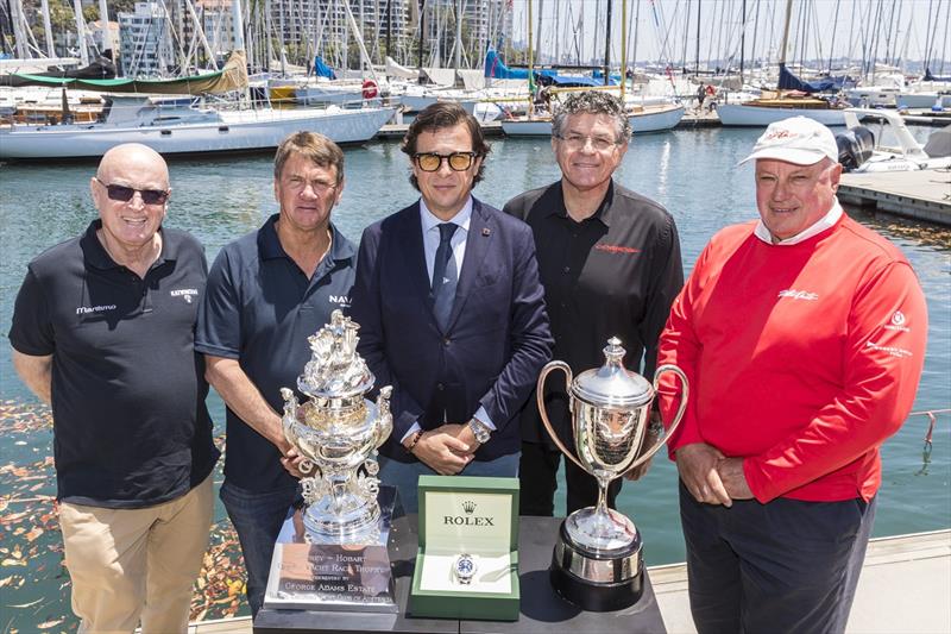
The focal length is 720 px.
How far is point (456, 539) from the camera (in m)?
1.847
